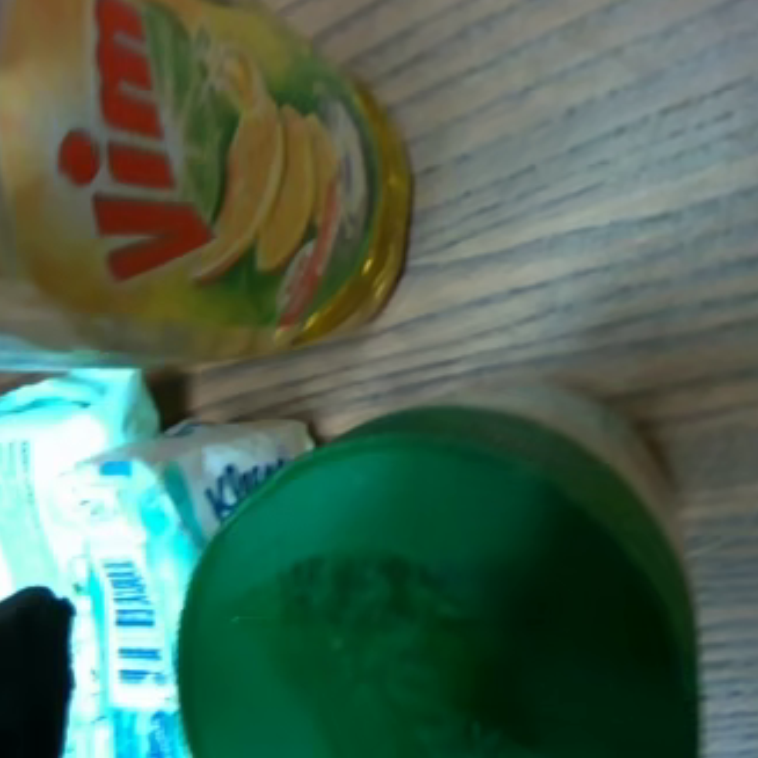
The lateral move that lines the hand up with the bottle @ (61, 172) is 3.9 cm to the left.
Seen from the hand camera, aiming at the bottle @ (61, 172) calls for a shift up.
